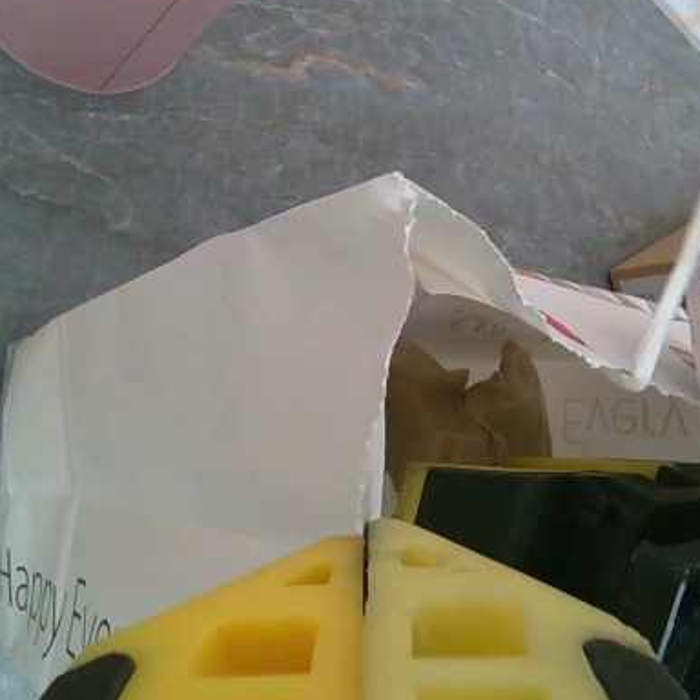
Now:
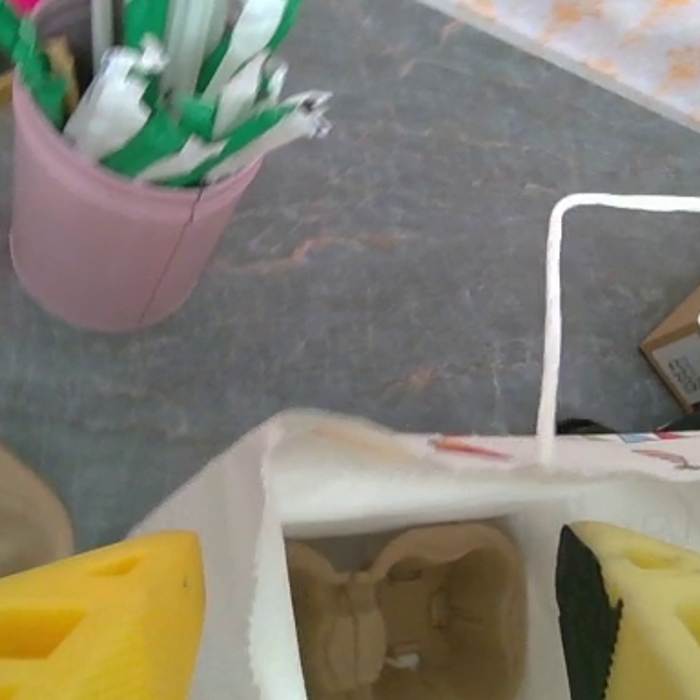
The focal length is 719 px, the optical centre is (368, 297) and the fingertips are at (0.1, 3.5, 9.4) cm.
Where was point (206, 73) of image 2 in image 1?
out of view
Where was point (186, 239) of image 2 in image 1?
out of view
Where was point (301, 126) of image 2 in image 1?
out of view
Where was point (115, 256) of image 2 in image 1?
out of view
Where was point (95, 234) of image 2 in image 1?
out of view
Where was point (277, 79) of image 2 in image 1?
out of view
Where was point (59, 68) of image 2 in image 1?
out of view
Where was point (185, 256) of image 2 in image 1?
[185, 12]
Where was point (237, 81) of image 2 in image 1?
out of view
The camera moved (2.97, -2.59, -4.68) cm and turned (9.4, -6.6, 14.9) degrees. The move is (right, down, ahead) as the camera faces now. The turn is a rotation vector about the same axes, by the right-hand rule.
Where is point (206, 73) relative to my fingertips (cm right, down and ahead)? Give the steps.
In image 1: out of view, so can't triangulate
Depth ≈ 30.1 cm
Right of the camera = (x − centre x) × depth ÷ focal length = (206 − 368) × 30.1 ÷ 719 = -6.8 cm
Down from the camera = (y − centre y) × depth ÷ focal length = (73 − 297) × 30.1 ÷ 719 = -9.4 cm
Offset = (right, down, depth) − fingertips = (-6.8, -9.4, 30.1) − (0.1, 3.5, 9.4) = (-6.9, -12.9, 20.7) cm
If I closed now, would that point be between the fingertips? no
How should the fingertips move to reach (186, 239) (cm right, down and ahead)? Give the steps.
In image 1: out of view, so can't triangulate
Depth ≈ 31.3 cm
Right of the camera = (x − centre x) × depth ÷ focal length = (186 − 368) × 31.3 ÷ 719 = -7.9 cm
Down from the camera = (y − centre y) × depth ÷ focal length = (239 − 297) × 31.3 ÷ 719 = -2.5 cm
Offset = (right, down, depth) − fingertips = (-7.9, -2.5, 31.3) − (0.1, 3.5, 9.4) = (-8.0, -6.0, 21.9) cm
If I closed now, would that point be between the fingertips? no
